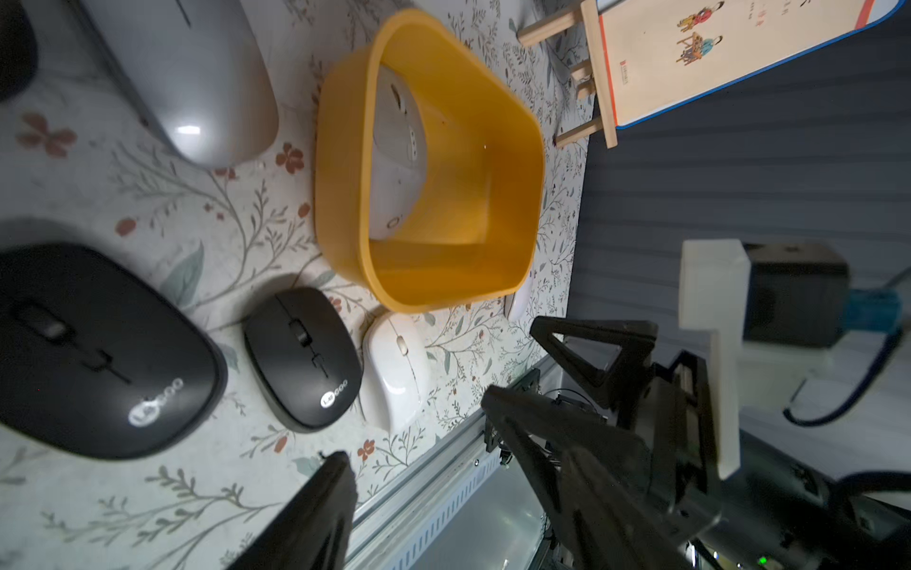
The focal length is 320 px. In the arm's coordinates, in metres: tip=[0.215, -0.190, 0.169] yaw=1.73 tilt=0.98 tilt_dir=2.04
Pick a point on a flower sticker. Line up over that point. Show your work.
Flower sticker: pixel (289, 159)
Where the gripper would land: (243, 351)
Error right in the image: about 0.041 m
Error up in the image: about 0.099 m
Image right, in the arm's axes = (cos(yaw), sin(yaw)) = (cos(1.73), sin(1.73)) = (-0.159, 0.987)
Image up, in the arm's axes = (-sin(yaw), cos(yaw)) = (-0.987, -0.159)
Move = error right * image right + error up * image up = 0.041 * (-0.159, 0.987) + 0.099 * (-0.987, -0.159) = (-0.104, 0.025) m
New position = tip + move = (0.215, -0.190) + (-0.104, 0.025) = (0.111, -0.165) m
Length of the move = sqrt((-0.104)^2 + 0.025^2) = 0.107 m
Lined up to begin with (within 0.02 m)? 0.107 >= 0.02, so no
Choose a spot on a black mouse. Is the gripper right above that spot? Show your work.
Black mouse: pixel (299, 341)
Where the gripper would land: (243, 351)
Error right in the image: about 0.026 m
Error up in the image: about 0.000 m
Image right, in the arm's axes = (cos(yaw), sin(yaw)) = (cos(1.73), sin(1.73)) = (-0.159, 0.987)
Image up, in the arm's axes = (-sin(yaw), cos(yaw)) = (-0.987, -0.159)
Move = error right * image right + error up * image up = 0.026 * (-0.159, 0.987) + 0.000 * (-0.987, -0.159) = (-0.004, 0.026) m
New position = tip + move = (0.215, -0.190) + (-0.004, 0.026) = (0.211, -0.164) m
Length of the move = sqrt((-0.004)^2 + 0.026^2) = 0.026 m
Lined up (within 0.02 m)? 0.026 >= 0.02, so no
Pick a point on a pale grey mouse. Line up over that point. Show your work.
Pale grey mouse: pixel (181, 50)
Where the gripper would land: (243, 351)
Error right in the image: about -0.013 m
Error up in the image: about 0.129 m
Image right, in the arm's axes = (cos(yaw), sin(yaw)) = (cos(1.73), sin(1.73)) = (-0.159, 0.987)
Image up, in the arm's axes = (-sin(yaw), cos(yaw)) = (-0.987, -0.159)
Move = error right * image right + error up * image up = -0.013 * (-0.159, 0.987) + 0.129 * (-0.987, -0.159) = (-0.125, -0.033) m
New position = tip + move = (0.215, -0.190) + (-0.125, -0.033) = (0.090, -0.223) m
Length of the move = sqrt((-0.125)^2 + (-0.033)^2) = 0.129 m
Lined up to begin with (within 0.02 m)? 0.129 >= 0.02, so no
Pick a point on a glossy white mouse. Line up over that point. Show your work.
Glossy white mouse: pixel (396, 371)
Where the gripper would land: (243, 351)
Error right in the image: about 0.099 m
Error up in the image: about -0.047 m
Image right, in the arm's axes = (cos(yaw), sin(yaw)) = (cos(1.73), sin(1.73)) = (-0.159, 0.987)
Image up, in the arm's axes = (-sin(yaw), cos(yaw)) = (-0.987, -0.159)
Move = error right * image right + error up * image up = 0.099 * (-0.159, 0.987) + (-0.047) * (-0.987, -0.159) = (0.031, 0.105) m
New position = tip + move = (0.215, -0.190) + (0.031, 0.105) = (0.246, -0.085) m
Length of the move = sqrt(0.031^2 + 0.105^2) = 0.109 m
Lined up to begin with (within 0.02 m)? 0.109 >= 0.02, so no
